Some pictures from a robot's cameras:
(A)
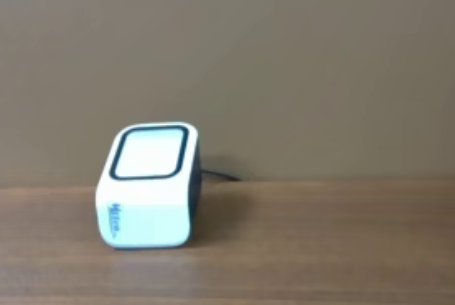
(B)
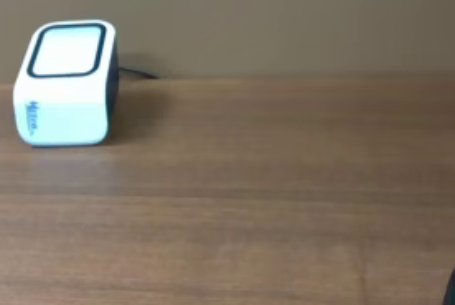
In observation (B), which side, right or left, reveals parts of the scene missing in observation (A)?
right
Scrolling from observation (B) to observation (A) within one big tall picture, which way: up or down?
up
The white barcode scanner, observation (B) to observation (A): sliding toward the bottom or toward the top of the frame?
toward the bottom
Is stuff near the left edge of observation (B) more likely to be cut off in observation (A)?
no
